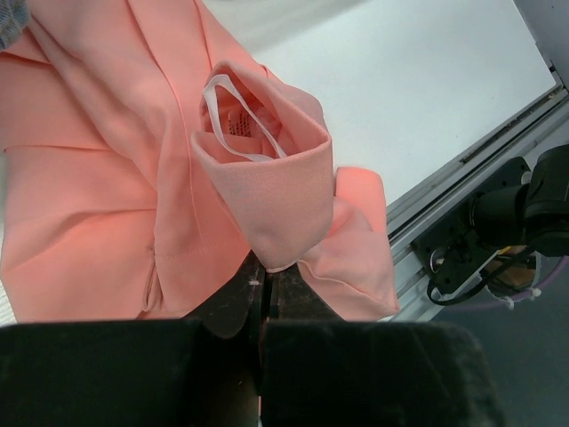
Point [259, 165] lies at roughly 10.6cm from the camera.
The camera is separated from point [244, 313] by 8.2cm.
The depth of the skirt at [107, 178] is 27.6cm.
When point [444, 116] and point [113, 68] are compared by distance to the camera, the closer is point [113, 68].
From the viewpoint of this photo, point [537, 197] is 29.7cm away.
